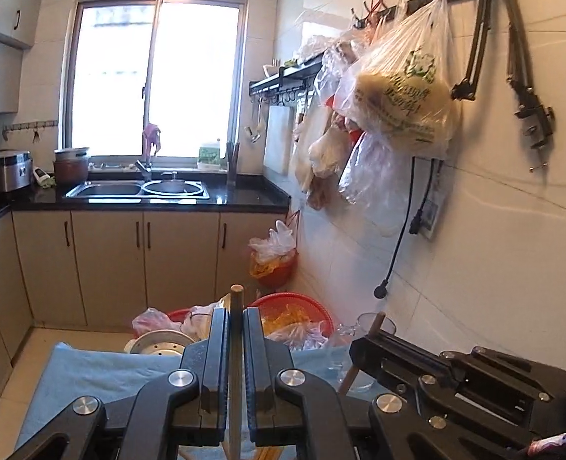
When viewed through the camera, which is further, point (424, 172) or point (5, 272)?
point (5, 272)

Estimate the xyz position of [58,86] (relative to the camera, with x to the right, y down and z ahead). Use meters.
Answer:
(-1.347, -0.918, 1.386)

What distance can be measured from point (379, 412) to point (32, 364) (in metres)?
1.737

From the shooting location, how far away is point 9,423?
0.718m

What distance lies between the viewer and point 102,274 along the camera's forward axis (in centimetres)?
135.6

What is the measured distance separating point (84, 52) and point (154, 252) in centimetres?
144.0

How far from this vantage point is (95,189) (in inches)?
56.12

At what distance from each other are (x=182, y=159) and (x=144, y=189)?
48.6cm

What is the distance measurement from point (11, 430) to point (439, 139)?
1735 mm

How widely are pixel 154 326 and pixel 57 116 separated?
1530mm

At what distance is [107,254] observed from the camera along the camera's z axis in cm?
133.3

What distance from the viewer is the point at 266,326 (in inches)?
38.75

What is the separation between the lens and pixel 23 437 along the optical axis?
26.8cm

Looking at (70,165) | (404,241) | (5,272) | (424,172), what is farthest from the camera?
(70,165)

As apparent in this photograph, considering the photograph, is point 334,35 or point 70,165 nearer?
point 334,35

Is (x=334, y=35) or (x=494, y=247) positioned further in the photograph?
(x=334, y=35)

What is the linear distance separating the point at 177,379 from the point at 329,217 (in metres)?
1.086

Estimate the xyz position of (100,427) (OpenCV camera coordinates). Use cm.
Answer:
(-4.2, 4.8, 5.4)

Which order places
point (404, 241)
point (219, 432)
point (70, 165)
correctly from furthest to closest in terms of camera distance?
point (70, 165)
point (404, 241)
point (219, 432)

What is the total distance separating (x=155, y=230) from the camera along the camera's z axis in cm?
137.2

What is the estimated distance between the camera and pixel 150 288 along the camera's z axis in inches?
57.59

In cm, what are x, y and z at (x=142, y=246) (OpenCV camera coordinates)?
(-67.2, 8.0, 137.5)

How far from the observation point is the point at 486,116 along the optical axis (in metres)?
0.484
